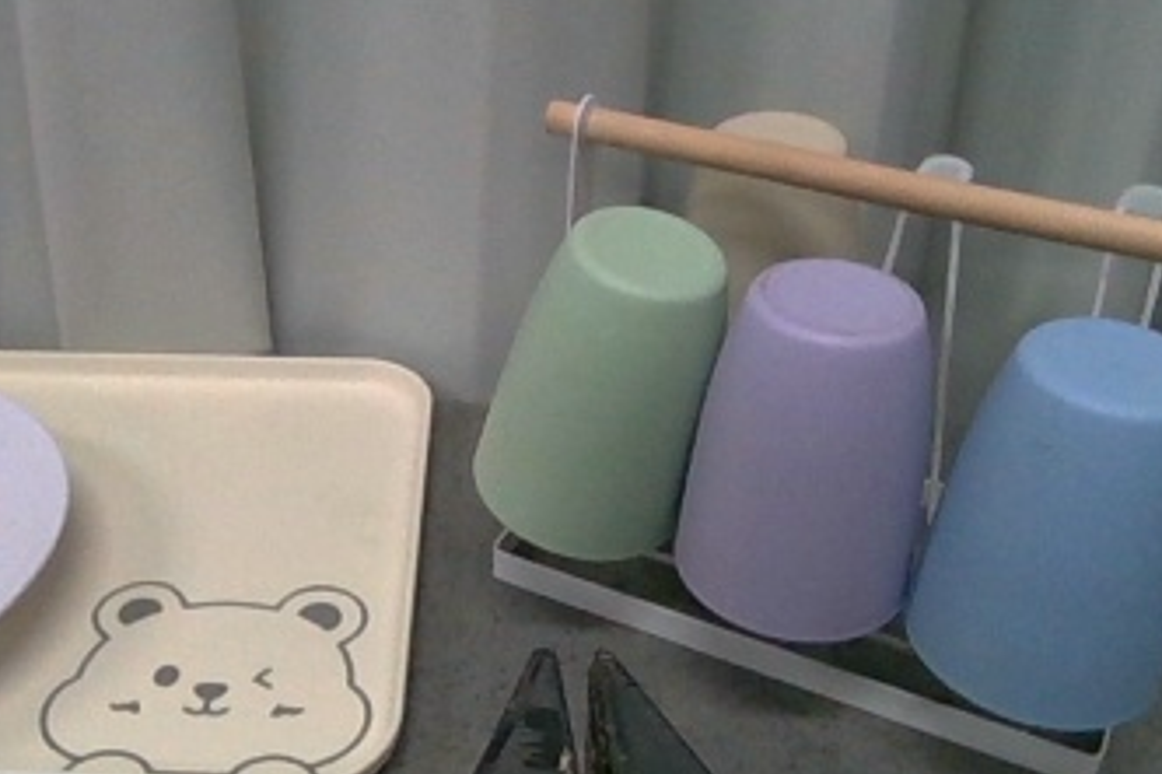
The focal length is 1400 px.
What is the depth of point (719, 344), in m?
0.45
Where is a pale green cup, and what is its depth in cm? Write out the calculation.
Pixel: (596, 411)
Opposite edges: (559, 551), (647, 208)
Size in the image = sqrt((647 - 559)^2 + (551 - 208)^2) = 354 px
Actual size ≈ 12.2 cm
Depth = focal length * actual size / size in the image = 1400 * 12.2 / 354 = 48.2 cm
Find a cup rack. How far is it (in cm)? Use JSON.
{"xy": [876, 674], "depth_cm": 49.1}
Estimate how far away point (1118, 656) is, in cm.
40.2
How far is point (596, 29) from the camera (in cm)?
58.6
